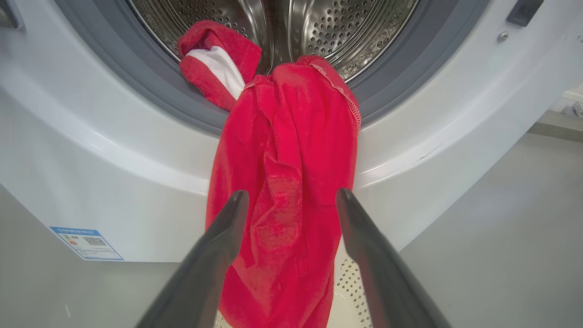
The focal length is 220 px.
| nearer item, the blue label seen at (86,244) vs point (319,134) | point (319,134) |
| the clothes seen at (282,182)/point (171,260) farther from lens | point (171,260) |
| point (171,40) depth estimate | 10 inches |
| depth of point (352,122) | 8 inches |
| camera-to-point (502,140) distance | 9 inches |
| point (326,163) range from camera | 8 inches |
